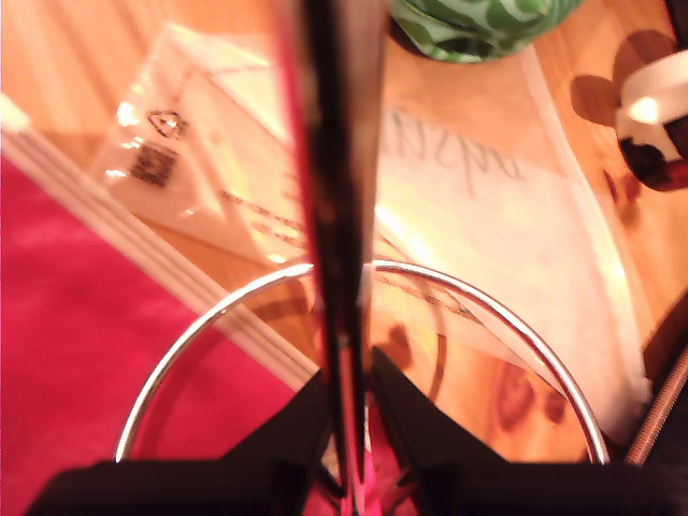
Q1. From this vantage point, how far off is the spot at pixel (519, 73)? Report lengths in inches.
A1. Approximately 9.7 inches.

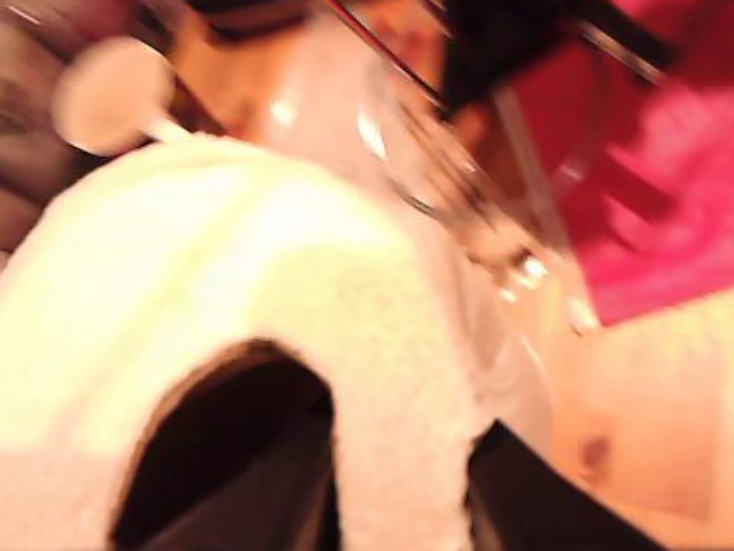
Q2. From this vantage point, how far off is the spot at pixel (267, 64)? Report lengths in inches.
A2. Approximately 22.7 inches.

